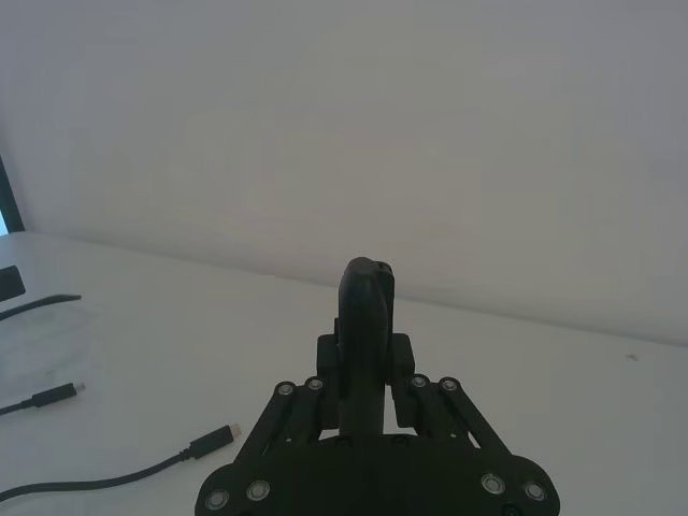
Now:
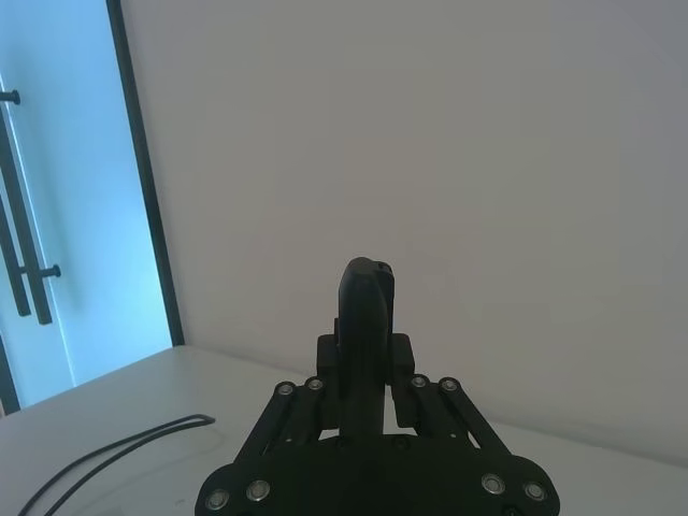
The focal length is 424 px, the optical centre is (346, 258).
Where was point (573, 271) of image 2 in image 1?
[424, 160]
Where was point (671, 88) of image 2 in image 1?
[516, 0]
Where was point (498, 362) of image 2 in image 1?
[357, 240]
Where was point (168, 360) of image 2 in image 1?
[7, 247]
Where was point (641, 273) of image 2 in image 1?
[475, 164]
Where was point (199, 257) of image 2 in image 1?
[37, 128]
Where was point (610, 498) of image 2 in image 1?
[432, 335]
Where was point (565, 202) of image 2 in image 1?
[424, 96]
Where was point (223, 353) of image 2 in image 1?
[77, 237]
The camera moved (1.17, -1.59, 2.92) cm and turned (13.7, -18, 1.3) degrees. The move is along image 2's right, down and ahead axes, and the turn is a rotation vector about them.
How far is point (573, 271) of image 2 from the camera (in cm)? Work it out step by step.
Match in image 1: (424, 160)
Lens distortion: small
With the camera's turn undone = (424, 160) rotated by (-13.7, 18, -1.3) degrees = (570, 255)
Shift in y = 255 - 271 = -16 px
Pixels from centre = 255 - 258 = -3 px
Depth = (focal length * move down - pixels from centre * move ahead) / shift = (424 * (-1.59) - (-3) * 2.92) / (-16) = (-674.16 - (-8.76)) / (-16) = -665.4 / (-16) = 41.6 cm
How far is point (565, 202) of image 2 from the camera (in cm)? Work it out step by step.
Match in image 1: (424, 96)
Lens distortion: small
With the camera's turn undone = (424, 96) rotated by (-13.7, 18, -1.3) degrees = (563, 190)
Shift in y = 190 - 202 = -12 px
Pixels from centre = 190 - 258 = -68 px
Depth = (focal length * move down - pixels from centre * move ahead) / shift = (424 * (-1.59) - (-68) * 2.92) / (-12) = (-674.16 - (-198.56)) / (-12) = -475.6 / (-12) = 39.6 cm
